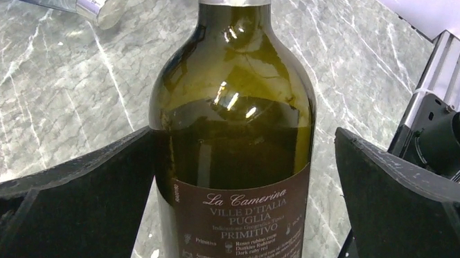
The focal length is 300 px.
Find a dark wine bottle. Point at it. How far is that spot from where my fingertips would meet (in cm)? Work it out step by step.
Where the fingertips would meet: at (247, 133), depth ≈ 14.9 cm
Dark wine bottle: at (233, 114), depth ≈ 10.5 cm
Ahead = object depth - fingertip depth = 10.5 - 14.9 = -4.4 cm
Right of the fingertips ≈ -0.3 cm
Down from the fingertips ≈ -1.2 cm
Distance = √(ahead² + right² + down²) = √((-4.4)² + (-0.3)² + (-1.2)²) = 4.6 cm
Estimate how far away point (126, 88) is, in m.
0.300
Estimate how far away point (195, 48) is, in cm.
11.6
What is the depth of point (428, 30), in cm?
56.7
